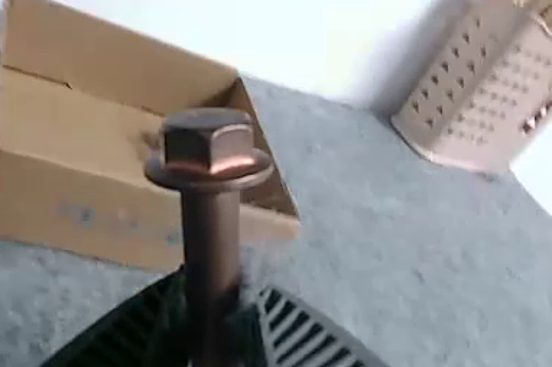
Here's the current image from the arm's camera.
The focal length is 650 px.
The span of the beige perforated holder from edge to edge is 5 in.
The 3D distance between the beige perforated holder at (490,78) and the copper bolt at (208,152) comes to 19 in.
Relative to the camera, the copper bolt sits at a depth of 4 in.
